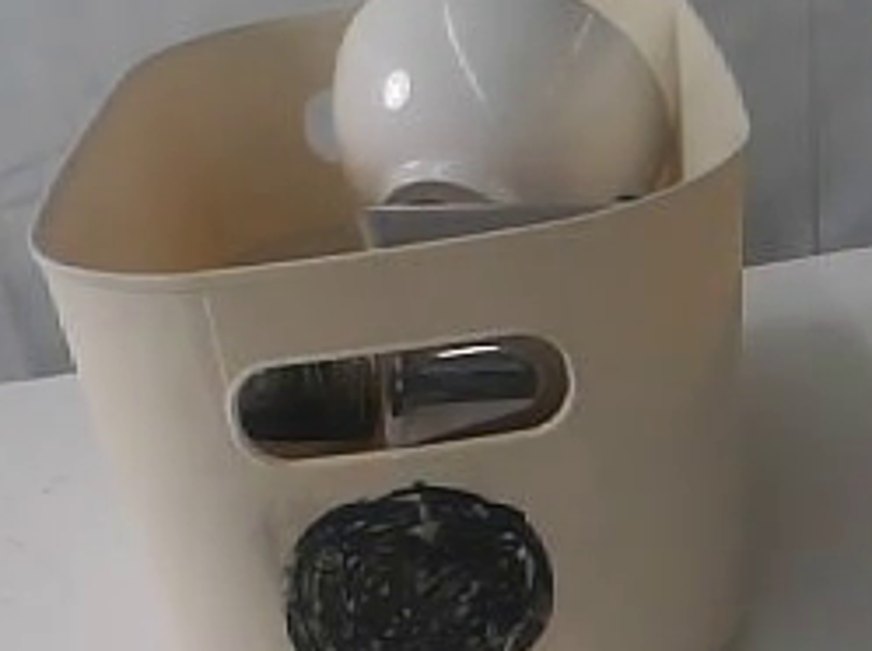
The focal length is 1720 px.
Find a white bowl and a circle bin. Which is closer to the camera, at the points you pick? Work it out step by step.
White bowl: pixel (485, 85), depth ≈ 51.0 cm
Circle bin: pixel (548, 572), depth ≈ 42.1 cm
Comparison: 42.1 < 51.0
Closer to the camera: circle bin
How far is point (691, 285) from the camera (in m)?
0.391
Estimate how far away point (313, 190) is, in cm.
60.9
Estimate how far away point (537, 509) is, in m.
0.411
